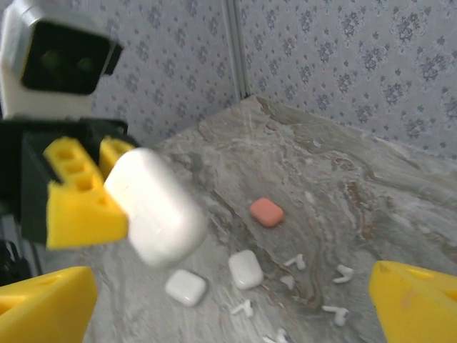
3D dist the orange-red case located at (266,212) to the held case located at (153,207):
386 mm
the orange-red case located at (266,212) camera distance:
494 mm
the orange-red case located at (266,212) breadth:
62 mm
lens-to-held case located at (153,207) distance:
126 mm
